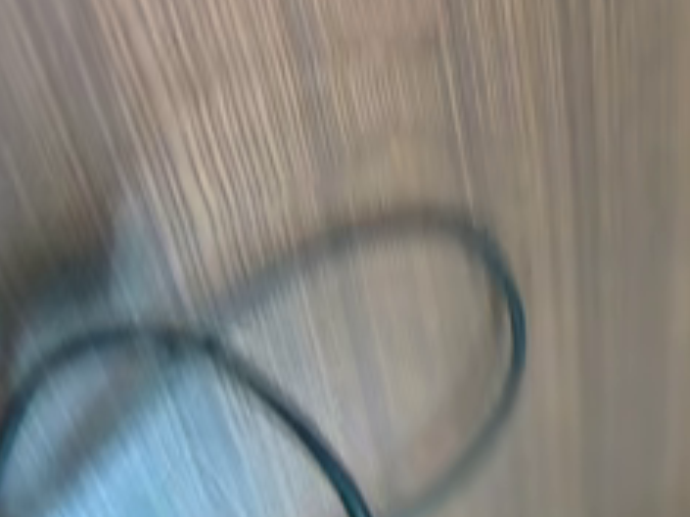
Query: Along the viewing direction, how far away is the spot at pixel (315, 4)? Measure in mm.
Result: About 296 mm from the camera.
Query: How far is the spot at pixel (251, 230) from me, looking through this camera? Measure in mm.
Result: Its depth is about 322 mm.
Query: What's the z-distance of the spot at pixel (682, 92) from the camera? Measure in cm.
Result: Looks like 36.9 cm.
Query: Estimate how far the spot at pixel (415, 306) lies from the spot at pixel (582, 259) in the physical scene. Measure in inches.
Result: Roughly 3.1 in in a straight line.
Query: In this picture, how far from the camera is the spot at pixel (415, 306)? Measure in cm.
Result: 36.4 cm, roughly.
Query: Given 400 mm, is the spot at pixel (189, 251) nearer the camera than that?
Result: yes
